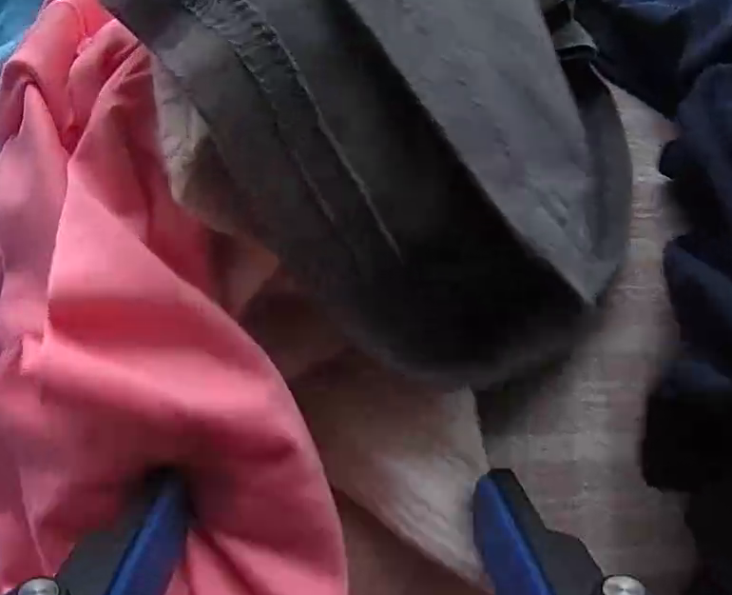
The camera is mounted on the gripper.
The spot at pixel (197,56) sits 0.097 m from the camera.
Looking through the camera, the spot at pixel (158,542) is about 0.091 m away.
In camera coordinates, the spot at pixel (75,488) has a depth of 0.099 m.
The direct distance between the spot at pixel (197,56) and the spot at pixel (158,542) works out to 0.087 m.
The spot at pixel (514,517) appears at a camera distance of 0.097 m.
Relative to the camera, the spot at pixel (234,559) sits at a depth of 0.102 m.
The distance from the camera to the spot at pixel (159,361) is 0.102 m.
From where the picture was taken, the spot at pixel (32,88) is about 0.127 m away.
